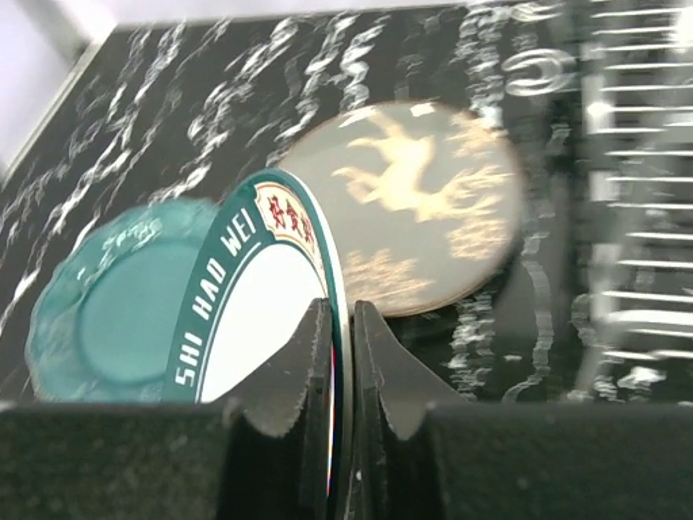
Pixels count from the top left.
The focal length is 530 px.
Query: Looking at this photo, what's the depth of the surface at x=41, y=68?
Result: Around 72.8 cm
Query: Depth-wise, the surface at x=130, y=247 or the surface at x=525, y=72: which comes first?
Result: The surface at x=525, y=72
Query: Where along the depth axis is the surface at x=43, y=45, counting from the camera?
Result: Around 72.8 cm
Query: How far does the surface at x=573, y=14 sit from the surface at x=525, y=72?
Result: Around 7.6 cm
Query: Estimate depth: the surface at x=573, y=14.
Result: Around 43.3 cm
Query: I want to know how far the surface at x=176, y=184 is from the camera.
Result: Around 53.5 cm
